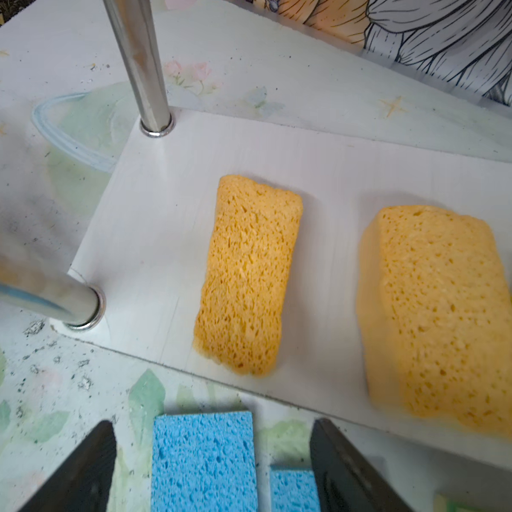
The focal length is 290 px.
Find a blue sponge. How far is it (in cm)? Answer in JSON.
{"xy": [202, 445], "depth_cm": 20.8}
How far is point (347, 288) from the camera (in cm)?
19.0
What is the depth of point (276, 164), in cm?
22.6
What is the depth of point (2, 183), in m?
0.319
